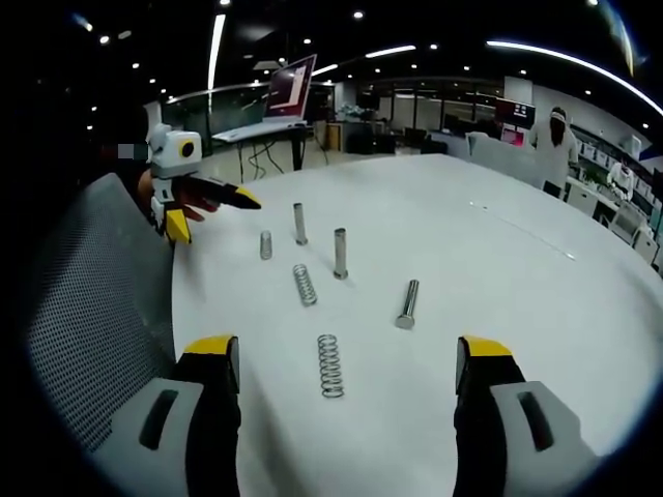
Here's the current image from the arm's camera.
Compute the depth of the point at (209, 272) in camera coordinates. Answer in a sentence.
Relative to the camera, the point at (209, 272) sits at a depth of 25.8 cm.
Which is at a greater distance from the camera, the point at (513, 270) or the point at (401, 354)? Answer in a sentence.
Between the point at (401, 354) and the point at (513, 270), the one that lies farther from the camera is the point at (513, 270).
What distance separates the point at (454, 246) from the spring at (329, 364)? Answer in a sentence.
Taking depth into account, the point at (454, 246) and the spring at (329, 364) are 24.8 cm apart.
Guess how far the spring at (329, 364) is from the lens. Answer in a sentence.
In camera coordinates, the spring at (329, 364) has a depth of 15.8 cm.
